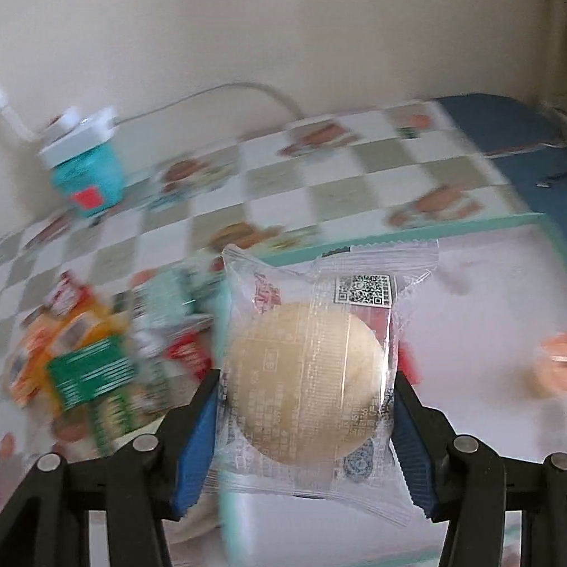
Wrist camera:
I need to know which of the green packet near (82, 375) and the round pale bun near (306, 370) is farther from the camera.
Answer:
The green packet
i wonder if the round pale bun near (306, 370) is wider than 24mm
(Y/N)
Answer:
Y
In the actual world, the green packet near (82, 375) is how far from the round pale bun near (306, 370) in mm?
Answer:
Around 224mm
